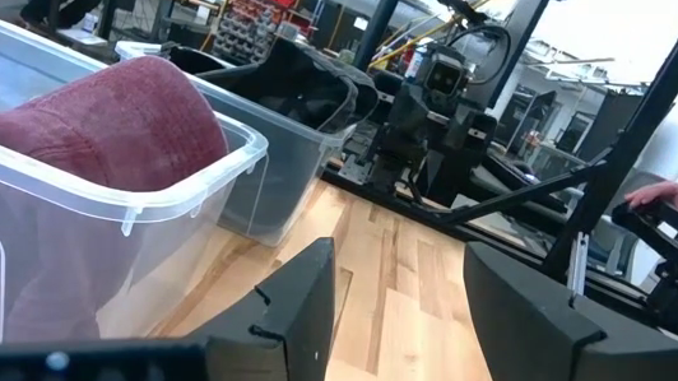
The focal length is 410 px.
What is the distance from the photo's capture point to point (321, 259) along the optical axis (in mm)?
90

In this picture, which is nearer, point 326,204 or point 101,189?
point 101,189

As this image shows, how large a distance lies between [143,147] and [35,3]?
3689 millimetres

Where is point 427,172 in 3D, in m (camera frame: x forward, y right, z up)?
(0.977, 0.213, 0.043)

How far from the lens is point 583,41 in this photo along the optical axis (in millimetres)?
3634

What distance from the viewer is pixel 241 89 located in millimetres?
449

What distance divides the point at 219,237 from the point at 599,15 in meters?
4.26

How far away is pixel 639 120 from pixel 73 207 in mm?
745

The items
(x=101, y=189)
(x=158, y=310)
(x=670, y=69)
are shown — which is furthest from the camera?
(x=670, y=69)

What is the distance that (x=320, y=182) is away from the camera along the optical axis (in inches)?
26.58

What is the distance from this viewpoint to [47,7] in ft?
10.13

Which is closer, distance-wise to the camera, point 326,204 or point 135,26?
point 326,204

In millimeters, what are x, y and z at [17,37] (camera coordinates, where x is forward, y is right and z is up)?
(319, -238, 113)

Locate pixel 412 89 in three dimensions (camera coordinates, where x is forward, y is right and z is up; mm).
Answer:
(583, 105, 144)

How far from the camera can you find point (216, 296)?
0.34 m

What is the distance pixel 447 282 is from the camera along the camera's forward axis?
1.804 ft

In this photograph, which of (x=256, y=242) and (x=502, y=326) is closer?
(x=502, y=326)

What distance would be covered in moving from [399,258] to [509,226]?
1.483ft

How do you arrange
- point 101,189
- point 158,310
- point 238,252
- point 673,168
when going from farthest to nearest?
point 673,168 → point 238,252 → point 158,310 → point 101,189

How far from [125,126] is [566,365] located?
0.27m

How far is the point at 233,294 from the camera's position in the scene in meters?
0.36

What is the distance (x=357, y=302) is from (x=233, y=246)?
0.14 m

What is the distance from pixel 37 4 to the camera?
305.9 centimetres
